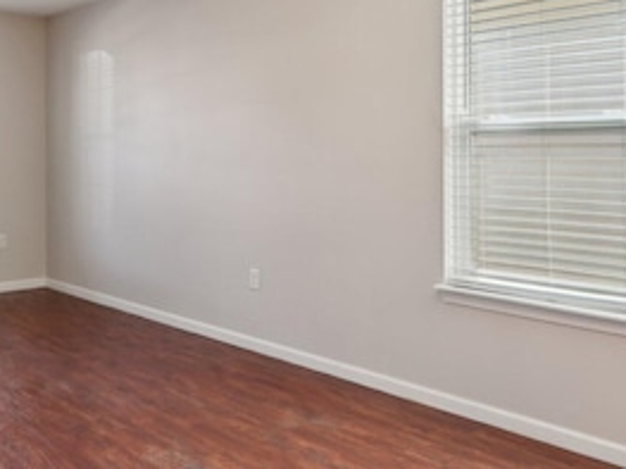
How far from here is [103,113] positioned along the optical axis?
18.6 feet

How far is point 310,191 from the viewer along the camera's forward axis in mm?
4212

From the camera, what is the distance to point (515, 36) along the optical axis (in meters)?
3.41

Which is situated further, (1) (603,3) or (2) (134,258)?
(2) (134,258)

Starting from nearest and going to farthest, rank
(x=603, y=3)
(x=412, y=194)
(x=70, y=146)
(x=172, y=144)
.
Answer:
(x=603, y=3) < (x=412, y=194) < (x=172, y=144) < (x=70, y=146)

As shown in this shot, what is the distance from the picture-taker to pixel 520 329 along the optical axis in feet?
11.5

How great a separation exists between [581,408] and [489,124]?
4.09 feet

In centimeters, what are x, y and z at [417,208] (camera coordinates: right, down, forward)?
(49, -15, 378)

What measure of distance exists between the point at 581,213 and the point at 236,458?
1763 mm

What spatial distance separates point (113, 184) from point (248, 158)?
1.62 m

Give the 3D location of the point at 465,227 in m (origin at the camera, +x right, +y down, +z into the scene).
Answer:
(0.69, -0.06, 3.68)

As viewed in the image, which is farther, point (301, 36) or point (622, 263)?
point (301, 36)

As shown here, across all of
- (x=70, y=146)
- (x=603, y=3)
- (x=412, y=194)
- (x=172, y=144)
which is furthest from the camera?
(x=70, y=146)

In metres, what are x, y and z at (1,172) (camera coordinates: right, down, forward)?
(-2.77, -0.54, 6.00)

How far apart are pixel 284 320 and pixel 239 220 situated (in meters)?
0.69

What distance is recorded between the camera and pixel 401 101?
12.4 ft

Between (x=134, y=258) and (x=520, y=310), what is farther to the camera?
(x=134, y=258)

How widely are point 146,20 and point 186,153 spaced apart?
1139 millimetres

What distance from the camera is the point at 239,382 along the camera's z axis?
403cm

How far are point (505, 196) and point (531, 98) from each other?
0.46 meters

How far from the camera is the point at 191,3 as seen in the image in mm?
4822

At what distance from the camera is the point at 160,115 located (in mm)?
5148

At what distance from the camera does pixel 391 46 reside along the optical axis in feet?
12.4
